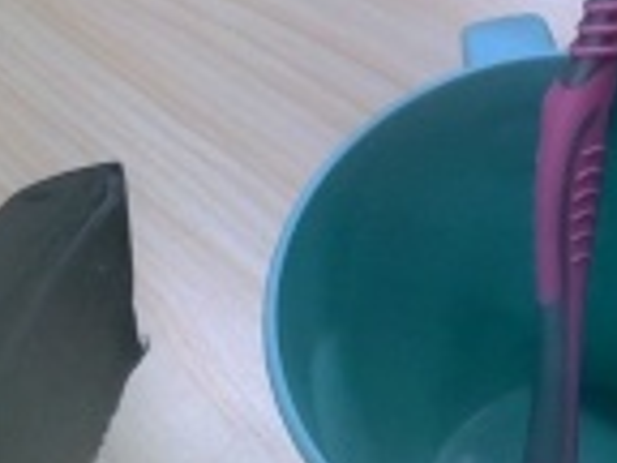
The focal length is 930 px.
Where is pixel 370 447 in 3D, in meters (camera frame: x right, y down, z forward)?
(0.012, 0.040, 0.176)

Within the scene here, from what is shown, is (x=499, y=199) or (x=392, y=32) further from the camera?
(x=392, y=32)

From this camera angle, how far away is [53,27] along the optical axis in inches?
14.14

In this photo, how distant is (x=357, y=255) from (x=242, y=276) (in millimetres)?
113

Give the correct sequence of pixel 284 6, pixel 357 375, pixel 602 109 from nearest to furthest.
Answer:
pixel 602 109 → pixel 357 375 → pixel 284 6

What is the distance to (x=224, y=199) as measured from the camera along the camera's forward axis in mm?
284

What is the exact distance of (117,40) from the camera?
34.5cm

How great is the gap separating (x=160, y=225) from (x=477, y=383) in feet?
0.388

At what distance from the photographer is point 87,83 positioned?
1.091ft

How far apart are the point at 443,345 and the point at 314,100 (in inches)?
5.16

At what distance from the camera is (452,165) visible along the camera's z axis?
161 mm

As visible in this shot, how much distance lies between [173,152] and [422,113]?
16.2 centimetres

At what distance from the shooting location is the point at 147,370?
253 millimetres

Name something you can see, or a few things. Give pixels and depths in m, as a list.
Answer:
- mug (387,293): 0.169 m

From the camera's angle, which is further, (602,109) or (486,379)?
(486,379)

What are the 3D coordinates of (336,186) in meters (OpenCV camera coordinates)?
(0.005, -0.007, 0.145)

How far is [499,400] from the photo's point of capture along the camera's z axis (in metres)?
0.212

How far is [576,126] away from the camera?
14.2 centimetres
